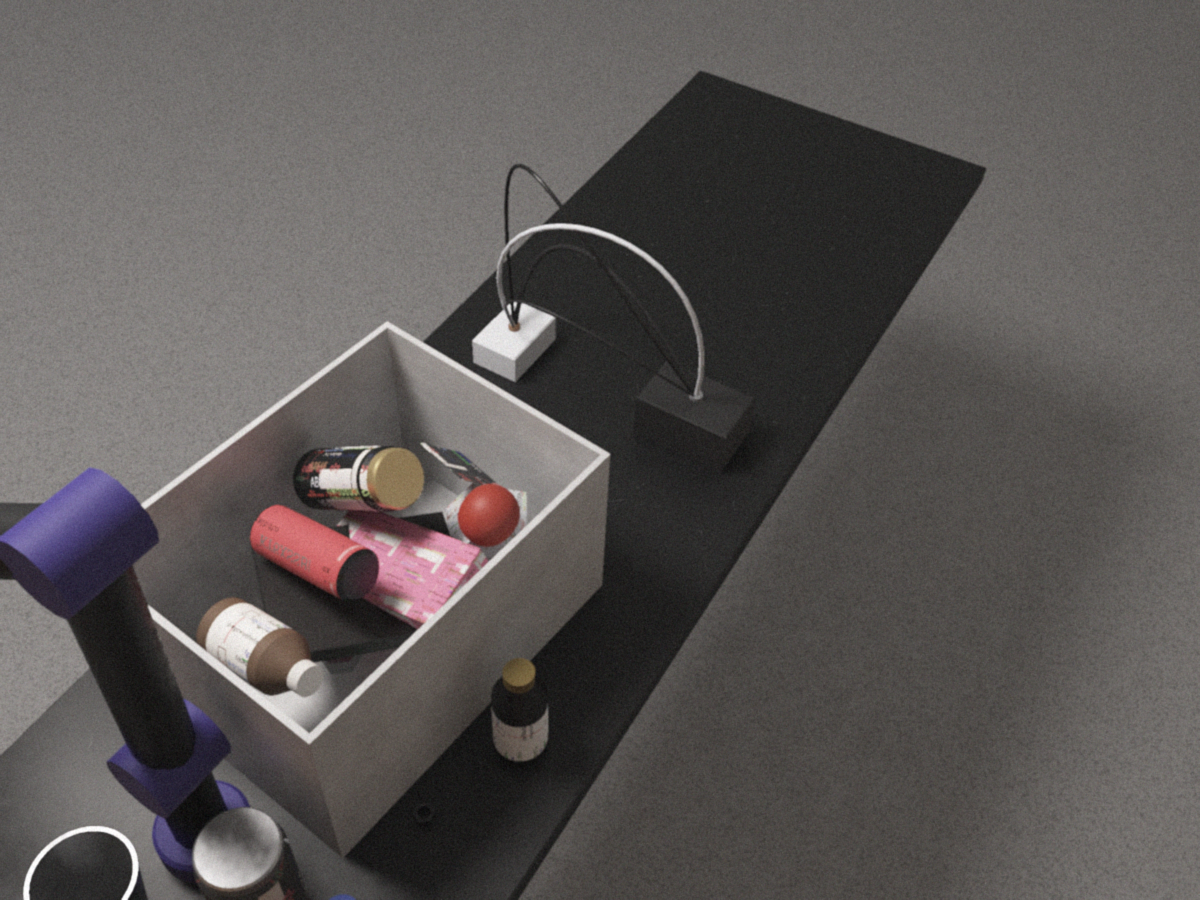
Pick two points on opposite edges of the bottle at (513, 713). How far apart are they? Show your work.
Real size: about 5.2 cm
Opposite edges: (492, 713), (547, 713)
Size in pixels = 547 - 492 = 55 px
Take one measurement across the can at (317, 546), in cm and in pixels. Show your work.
Real size: about 5.1 cm
Opposite edges: (302, 577), (327, 528)
Size in pixels = sqrt((327 - 302)^2 + (577 - 528)^2) = 55 px
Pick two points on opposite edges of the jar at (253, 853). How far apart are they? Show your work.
Real size: about 7.9 cm
Opposite edges: (192, 853), (292, 853)
Size in pixels = 292 - 192 = 100 px
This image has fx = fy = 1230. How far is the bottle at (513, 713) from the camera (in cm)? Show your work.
Depth = focal length * real size / size in pixels = 1230 * 5.2 / 55 = 116.3 cm
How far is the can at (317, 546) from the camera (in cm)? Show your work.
Depth = focal length * real size / size in pixels = 1230 * 5.1 / 55 = 114.1 cm
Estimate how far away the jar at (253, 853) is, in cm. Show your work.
Depth = focal length * real size / size in pixels = 1230 * 7.9 / 100 = 97.2 cm
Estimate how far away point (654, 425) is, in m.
1.49
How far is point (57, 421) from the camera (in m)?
2.67
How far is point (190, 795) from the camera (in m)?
1.04
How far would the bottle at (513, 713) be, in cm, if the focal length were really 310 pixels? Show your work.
Depth = focal length * real size / size in pixels = 310 * 5.2 / 55 = 29.3 cm
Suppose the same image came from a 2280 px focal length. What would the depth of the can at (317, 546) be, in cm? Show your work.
Depth = focal length * real size / size in pixels = 2280 * 5.1 / 55 = 211.4 cm
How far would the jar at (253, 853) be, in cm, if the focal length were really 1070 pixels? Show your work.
Depth = focal length * real size / size in pixels = 1070 * 7.9 / 100 = 84.5 cm
